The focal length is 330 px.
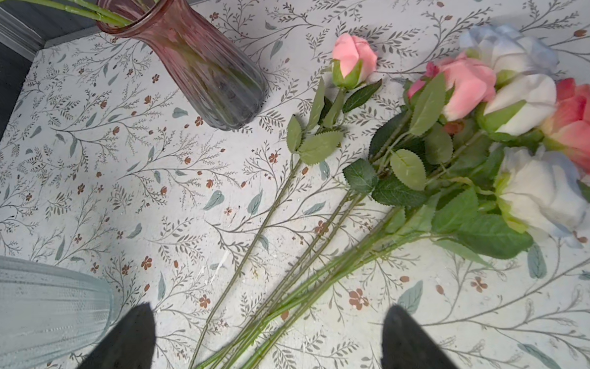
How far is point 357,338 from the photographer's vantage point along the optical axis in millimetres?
353

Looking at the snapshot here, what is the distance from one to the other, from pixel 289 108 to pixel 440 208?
8.71 inches

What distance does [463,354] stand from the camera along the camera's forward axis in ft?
1.07

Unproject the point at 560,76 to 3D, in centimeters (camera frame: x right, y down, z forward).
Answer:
(27.1, -10.6, 35.5)

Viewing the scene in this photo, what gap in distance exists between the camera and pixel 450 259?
346 mm

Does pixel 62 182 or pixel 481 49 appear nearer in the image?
pixel 481 49

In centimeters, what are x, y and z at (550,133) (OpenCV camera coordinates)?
(22.1, -4.4, 30.7)

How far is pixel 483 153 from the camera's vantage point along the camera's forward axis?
1.109 feet

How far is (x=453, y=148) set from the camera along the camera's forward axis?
34.5 centimetres

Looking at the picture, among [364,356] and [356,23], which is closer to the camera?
[364,356]

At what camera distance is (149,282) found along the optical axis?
1.455 feet

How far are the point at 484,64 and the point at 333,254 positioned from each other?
0.754 feet

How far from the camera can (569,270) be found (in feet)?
1.04

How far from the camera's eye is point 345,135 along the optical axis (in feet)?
1.36

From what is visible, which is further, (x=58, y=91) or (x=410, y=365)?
(x=58, y=91)

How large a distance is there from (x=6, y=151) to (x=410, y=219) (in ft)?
2.51

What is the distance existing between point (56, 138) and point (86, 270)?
272 mm
